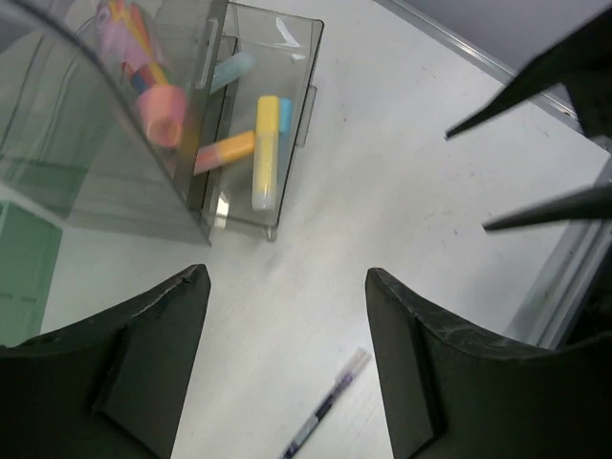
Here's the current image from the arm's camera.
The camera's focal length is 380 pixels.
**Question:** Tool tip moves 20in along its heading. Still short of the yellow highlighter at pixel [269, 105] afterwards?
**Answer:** No

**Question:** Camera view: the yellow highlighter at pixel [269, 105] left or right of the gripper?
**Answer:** Left

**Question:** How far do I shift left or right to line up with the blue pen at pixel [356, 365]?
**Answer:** Right 65mm

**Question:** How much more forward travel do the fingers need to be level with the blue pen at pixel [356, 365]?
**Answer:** About 61mm

